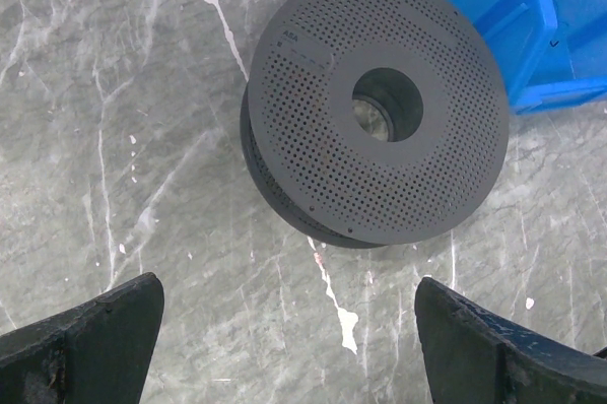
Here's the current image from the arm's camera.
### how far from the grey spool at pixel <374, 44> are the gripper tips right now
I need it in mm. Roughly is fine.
228

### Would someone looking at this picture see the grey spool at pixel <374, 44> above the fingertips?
Yes.

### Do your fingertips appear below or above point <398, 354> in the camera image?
Above.

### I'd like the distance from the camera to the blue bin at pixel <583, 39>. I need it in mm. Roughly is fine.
416

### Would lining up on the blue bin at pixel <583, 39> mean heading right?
Yes.

